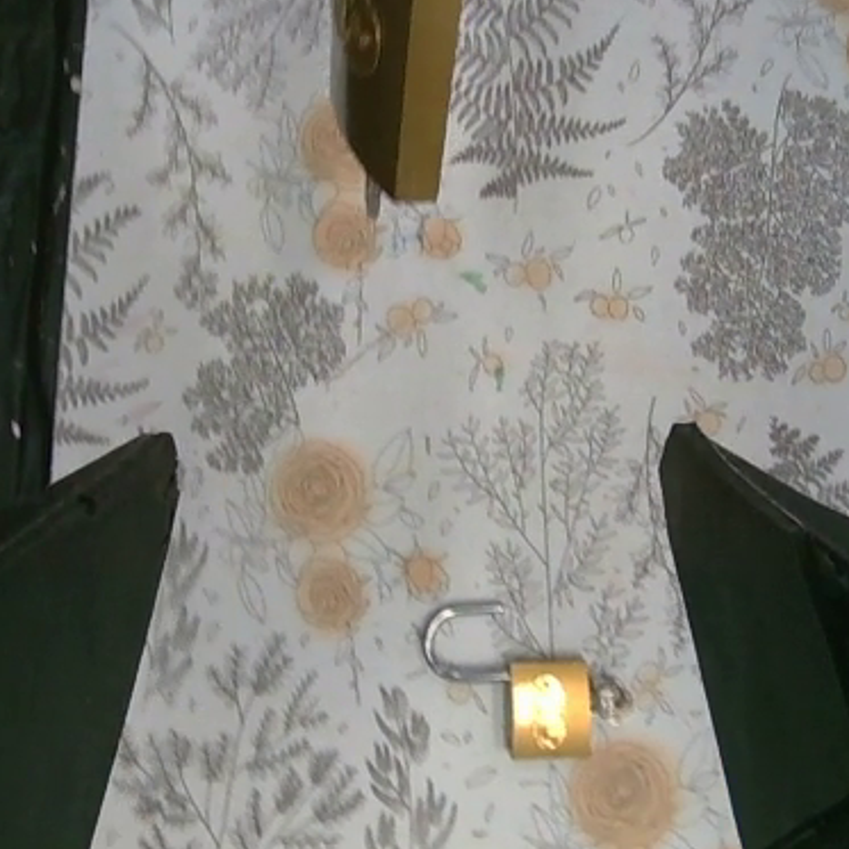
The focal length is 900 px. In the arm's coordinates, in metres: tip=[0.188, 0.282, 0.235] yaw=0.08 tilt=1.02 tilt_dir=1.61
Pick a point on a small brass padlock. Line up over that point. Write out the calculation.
Small brass padlock: pixel (556, 697)
Spot straight below the gripper: (398, 461)
Gap right in the image ~ 0.062 m
Gap up in the image ~ -0.092 m
Image right, in the arm's axes = (cos(yaw), sin(yaw)) = (cos(0.08), sin(0.08)) = (0.997, 0.080)
Image up, in the arm's axes = (-sin(yaw), cos(yaw)) = (-0.080, 0.997)
Move = gap right * image right + gap up * image up = 0.062 * (0.997, 0.080) + (-0.092) * (-0.080, 0.997) = (0.069, -0.087) m
Target = tip + move = (0.188, 0.282) + (0.069, -0.087) = (0.257, 0.195) m
Length of the move = sqrt(0.069**2 + (-0.087)**2) = 0.111 m
Lined up before moving (within 0.02 m)? 0.111 >= 0.02, so no
